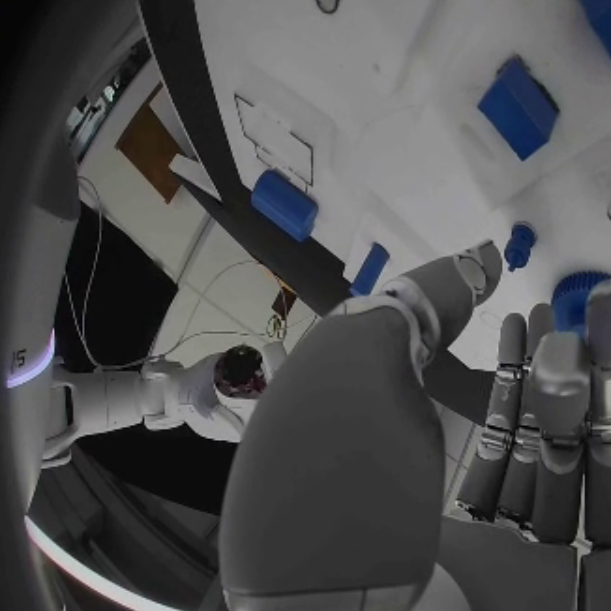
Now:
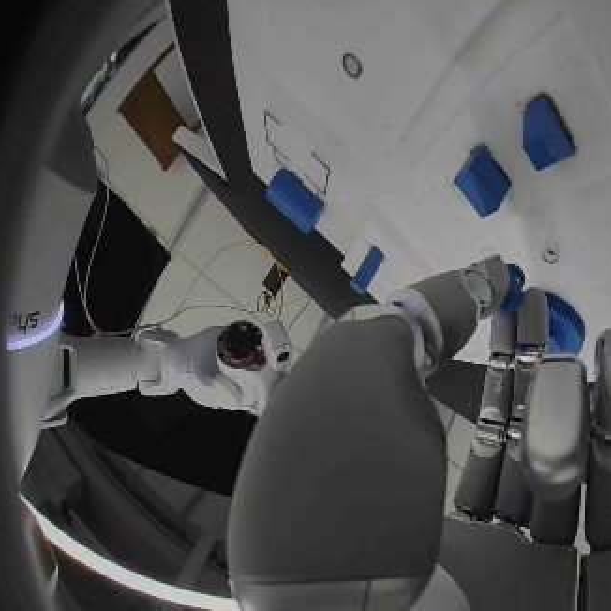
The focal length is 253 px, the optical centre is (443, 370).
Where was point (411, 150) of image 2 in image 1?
[412, 98]
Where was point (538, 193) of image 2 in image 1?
[599, 122]
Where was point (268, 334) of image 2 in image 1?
[268, 357]
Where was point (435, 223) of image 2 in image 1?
[450, 198]
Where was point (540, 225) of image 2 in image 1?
[596, 176]
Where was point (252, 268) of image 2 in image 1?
[258, 291]
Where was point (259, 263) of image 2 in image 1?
[265, 285]
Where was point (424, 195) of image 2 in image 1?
[433, 159]
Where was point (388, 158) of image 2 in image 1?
[384, 118]
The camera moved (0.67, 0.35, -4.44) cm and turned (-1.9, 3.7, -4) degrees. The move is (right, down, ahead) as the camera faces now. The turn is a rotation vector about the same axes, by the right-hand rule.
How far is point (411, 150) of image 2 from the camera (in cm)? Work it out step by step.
In image 1: (412, 98)
Lens distortion: too large to triangulate
Estimated depth ≈ 12.8 cm
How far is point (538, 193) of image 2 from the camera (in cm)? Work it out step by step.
In image 1: (599, 122)
Lens distortion: too large to triangulate
Estimated depth ≈ 10.4 cm
